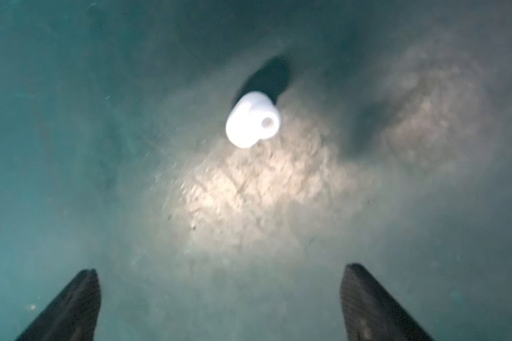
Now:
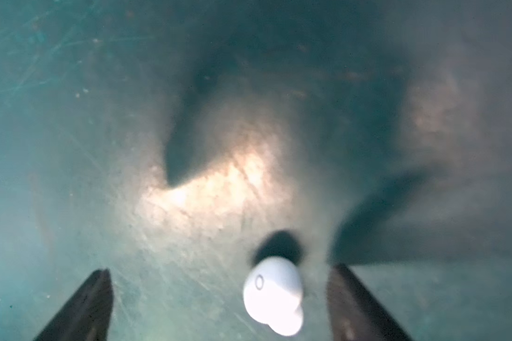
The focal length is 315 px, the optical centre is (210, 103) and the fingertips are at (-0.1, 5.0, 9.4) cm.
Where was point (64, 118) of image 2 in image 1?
[49, 19]
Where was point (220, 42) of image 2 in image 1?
out of view
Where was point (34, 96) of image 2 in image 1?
[27, 6]
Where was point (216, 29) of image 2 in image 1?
out of view
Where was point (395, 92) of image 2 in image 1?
out of view
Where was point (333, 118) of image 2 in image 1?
out of view
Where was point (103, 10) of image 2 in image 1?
out of view
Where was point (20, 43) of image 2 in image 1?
out of view
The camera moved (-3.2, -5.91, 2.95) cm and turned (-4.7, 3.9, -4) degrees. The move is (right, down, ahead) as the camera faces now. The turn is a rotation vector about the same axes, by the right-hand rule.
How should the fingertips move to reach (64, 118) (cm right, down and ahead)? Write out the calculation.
In image 1: (49, 19)
Lens distortion: small
Without the rotation = (49, 19) rotated by (4.7, -3.9, 4) degrees = (24, -26)
Parallax in y = -26 − 118 = -144 px
Pixels from centre = -26 − 103 = -129 px
Depth = (focal length × move down − pixels from centre × move ahead) / parallax = (315 × (-5.91) − (-129) × 2.95) / (-144) = (-1861.65 − (-380.55)) / (-144) = -1481.1 / (-144) = 10.3 cm
Right of the camera = (x − centre x) × depth / focal length = (64 − 210) × 10.3 / 315 = -4.8 cm
Down from the camera = (y − centre y) × depth / focal length = (118 − 103) × 10.3 / 315 = 0.5 cm
Offset = (right, down, depth) − fingertips = (-4.8, 0.5, 10.3) − (-0.1, 5.0, 9.4) = (-4.7, -4.5, 0.9) cm
Between the fingers? no
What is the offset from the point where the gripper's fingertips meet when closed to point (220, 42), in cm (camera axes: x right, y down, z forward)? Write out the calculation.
In image 1: out of view, so can't triangulate
Depth ≈ 8.3 cm
Right of the camera = (x − centre x) × depth / focal length = (220 − 210) × 8.3 / 315 = 0.3 cm
Down from the camera = (y − centre y) × depth / focal length = (42 − 103) × 8.3 / 315 = -1.6 cm
Offset = (right, down, depth) − fingertips = (0.3, -1.6, 8.3) − (-0.1, 5.0, 9.4) = (0.4, -6.6, -1.1) cm
Between the fingers? no
